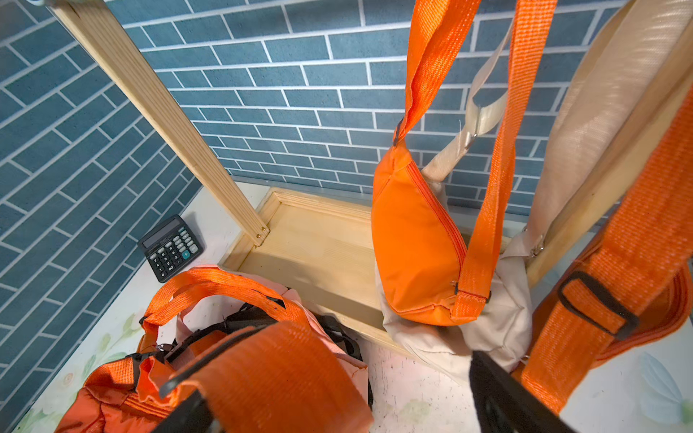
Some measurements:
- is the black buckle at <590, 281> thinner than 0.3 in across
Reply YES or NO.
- NO
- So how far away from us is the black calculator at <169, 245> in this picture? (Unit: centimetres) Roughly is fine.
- ~63 cm
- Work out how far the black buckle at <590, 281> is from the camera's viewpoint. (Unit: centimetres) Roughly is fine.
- ~13 cm
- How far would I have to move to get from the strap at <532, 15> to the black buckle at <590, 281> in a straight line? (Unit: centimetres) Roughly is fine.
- ~13 cm
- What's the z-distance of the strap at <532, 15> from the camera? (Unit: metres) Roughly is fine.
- ~0.12 m
